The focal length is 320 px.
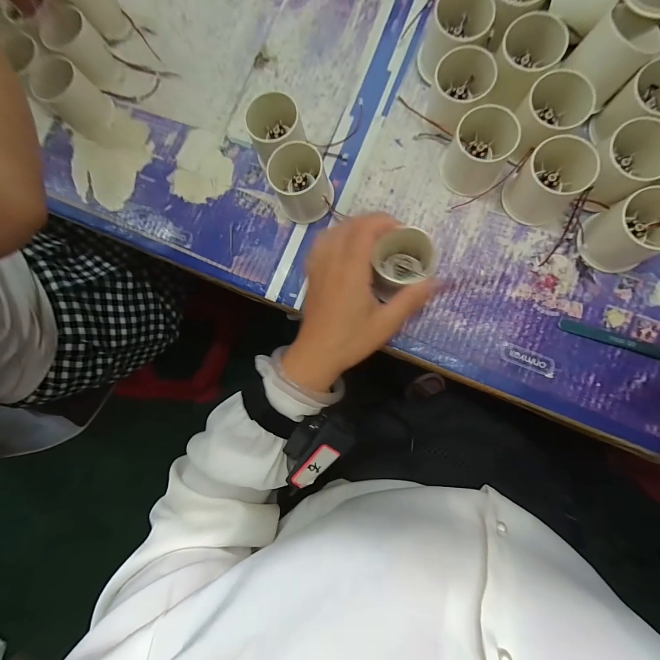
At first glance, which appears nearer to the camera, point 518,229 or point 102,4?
point 518,229

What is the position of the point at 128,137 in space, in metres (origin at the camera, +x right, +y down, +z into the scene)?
(-0.231, -0.221, 0.364)

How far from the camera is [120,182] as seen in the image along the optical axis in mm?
358

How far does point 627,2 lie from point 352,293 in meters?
0.317

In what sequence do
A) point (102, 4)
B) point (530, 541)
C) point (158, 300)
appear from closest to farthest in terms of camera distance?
point (530, 541) → point (102, 4) → point (158, 300)

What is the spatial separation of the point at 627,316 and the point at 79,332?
0.655 meters

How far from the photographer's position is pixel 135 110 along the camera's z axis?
1.203 feet

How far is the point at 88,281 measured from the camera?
46.4cm

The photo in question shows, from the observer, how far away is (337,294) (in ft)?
0.828

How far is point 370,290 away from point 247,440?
0.160 metres

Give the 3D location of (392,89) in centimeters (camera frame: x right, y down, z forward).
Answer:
(6.5, -24.8, 32.8)

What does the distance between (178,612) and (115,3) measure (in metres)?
0.573

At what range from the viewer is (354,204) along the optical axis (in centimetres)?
32.3

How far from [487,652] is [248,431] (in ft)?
0.651

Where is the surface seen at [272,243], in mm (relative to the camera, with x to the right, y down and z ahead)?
(-59, -90, 330)

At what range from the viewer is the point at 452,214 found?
0.310m

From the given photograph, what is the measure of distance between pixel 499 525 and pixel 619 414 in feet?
0.508

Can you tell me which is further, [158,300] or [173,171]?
[158,300]

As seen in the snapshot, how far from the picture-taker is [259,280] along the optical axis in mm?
325

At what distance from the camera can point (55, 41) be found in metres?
0.326

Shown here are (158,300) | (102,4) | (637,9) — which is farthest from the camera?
(158,300)

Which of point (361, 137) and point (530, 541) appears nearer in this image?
point (530, 541)

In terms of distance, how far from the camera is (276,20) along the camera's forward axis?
0.352 meters
